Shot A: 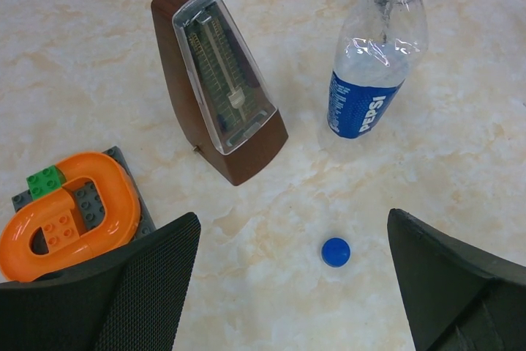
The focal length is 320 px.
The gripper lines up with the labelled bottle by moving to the right.
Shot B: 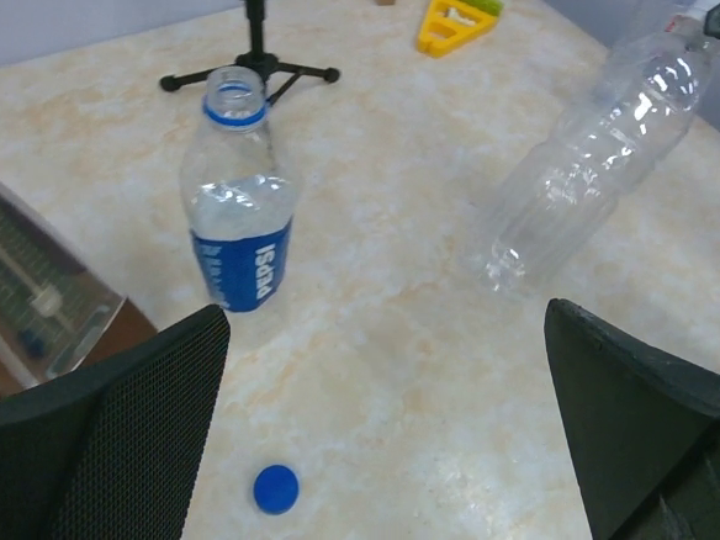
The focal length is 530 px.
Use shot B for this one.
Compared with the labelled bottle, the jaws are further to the right in the image.
